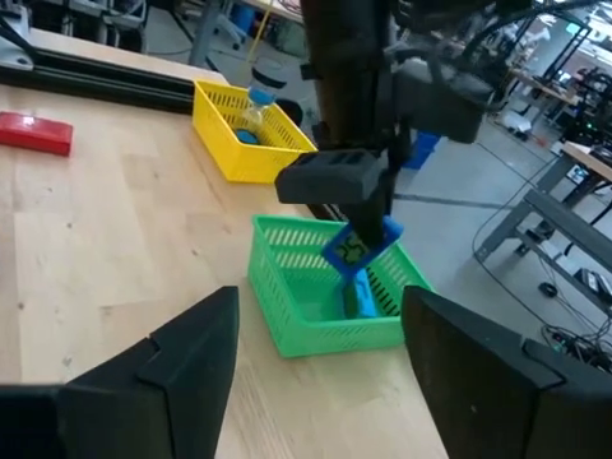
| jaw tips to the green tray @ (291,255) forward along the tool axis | 24.7 cm |
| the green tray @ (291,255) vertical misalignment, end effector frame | down by 9.5 cm |
